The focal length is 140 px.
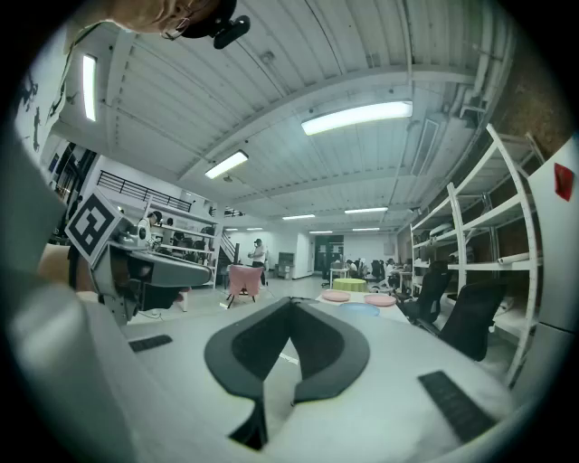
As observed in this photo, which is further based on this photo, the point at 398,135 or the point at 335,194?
the point at 335,194

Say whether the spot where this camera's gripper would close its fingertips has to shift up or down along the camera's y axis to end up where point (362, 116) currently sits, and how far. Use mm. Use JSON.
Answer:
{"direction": "up", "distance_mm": 1211}

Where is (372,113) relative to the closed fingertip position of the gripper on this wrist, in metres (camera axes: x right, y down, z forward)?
(0.845, -1.213, 0.903)

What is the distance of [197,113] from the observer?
4.654ft

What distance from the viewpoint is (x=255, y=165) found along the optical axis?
2781 millimetres

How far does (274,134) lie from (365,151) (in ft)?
5.191

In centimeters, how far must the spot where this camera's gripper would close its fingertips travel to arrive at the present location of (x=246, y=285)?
265.5

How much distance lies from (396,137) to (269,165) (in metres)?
2.413

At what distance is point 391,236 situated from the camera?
523.1 cm

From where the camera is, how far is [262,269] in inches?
104.50

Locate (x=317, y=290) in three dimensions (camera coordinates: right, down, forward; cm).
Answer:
(98.5, 219.0, 442.5)

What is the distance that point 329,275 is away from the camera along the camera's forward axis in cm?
530.0

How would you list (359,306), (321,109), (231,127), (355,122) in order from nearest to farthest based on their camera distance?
(359,306) < (355,122) < (321,109) < (231,127)

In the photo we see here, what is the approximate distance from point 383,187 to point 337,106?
8.168ft

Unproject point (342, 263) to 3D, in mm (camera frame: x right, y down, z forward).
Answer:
(1970, 1341, 4802)

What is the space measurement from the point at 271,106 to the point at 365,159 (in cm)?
185.9

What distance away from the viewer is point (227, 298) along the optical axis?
106.15 inches

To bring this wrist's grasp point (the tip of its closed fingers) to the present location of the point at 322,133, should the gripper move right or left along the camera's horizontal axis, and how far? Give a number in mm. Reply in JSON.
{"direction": "right", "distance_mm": 512}

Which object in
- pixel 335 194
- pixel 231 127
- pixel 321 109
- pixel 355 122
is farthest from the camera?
pixel 335 194

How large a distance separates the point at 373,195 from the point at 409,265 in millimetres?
2733

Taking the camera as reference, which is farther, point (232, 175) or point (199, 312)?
point (232, 175)

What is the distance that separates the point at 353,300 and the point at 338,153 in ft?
7.585

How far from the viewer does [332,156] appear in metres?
2.303

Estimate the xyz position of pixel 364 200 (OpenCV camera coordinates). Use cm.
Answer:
(230.5, -84.9, 386.6)

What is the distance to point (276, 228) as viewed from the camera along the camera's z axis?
6216 mm

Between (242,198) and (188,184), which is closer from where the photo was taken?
(188,184)

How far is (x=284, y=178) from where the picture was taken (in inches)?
126.94
